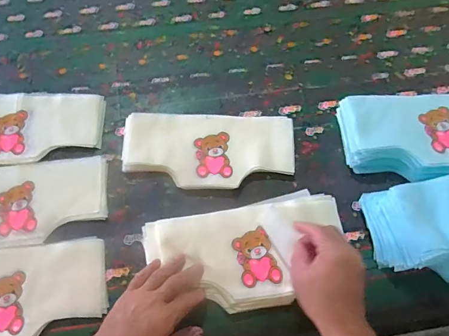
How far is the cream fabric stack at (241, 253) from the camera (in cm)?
52.8
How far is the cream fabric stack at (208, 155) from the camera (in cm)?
59.8
